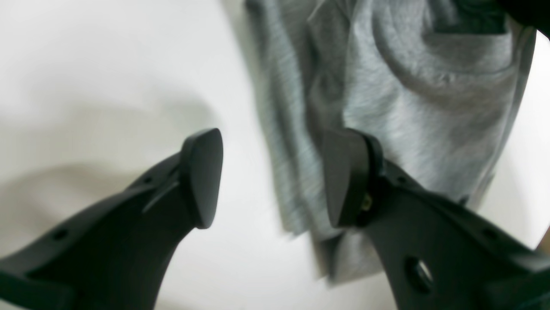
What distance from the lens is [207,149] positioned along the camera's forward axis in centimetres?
9.9

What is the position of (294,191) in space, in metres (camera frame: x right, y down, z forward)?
(0.011, 0.027, 0.184)

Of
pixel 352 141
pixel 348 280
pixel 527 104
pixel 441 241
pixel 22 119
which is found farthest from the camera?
pixel 527 104

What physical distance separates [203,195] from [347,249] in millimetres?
151

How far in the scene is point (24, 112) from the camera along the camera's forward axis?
137 millimetres

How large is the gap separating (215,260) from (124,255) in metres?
0.11

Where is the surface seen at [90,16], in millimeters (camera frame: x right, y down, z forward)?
(-126, -94, 153)

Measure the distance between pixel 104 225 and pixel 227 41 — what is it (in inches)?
6.45

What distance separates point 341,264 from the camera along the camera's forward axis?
197 millimetres

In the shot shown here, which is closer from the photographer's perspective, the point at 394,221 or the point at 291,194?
the point at 394,221

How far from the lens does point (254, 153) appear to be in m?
0.18

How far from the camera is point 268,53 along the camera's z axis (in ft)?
0.59

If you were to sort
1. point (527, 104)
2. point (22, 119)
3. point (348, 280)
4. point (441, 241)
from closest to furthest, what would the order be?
point (441, 241)
point (22, 119)
point (348, 280)
point (527, 104)

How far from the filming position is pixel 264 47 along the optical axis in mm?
181

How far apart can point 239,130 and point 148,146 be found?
6.3cm

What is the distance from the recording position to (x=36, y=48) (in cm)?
14.2

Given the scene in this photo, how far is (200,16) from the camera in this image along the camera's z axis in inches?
6.94

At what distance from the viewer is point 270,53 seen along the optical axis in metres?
0.18

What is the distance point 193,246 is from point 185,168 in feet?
0.33

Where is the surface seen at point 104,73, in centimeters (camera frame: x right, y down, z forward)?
(-11.6, -5.5, 15.3)

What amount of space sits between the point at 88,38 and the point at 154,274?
0.539 ft

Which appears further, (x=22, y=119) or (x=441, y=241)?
(x=22, y=119)
